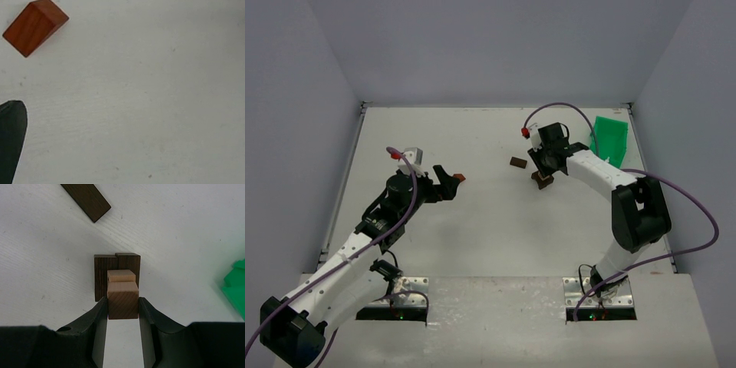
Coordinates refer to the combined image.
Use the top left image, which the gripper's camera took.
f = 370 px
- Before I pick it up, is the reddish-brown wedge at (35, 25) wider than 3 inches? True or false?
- False.
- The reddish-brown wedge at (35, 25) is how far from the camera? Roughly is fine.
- 33 centimeters.
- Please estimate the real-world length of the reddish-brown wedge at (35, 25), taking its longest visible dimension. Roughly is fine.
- 6 centimeters.
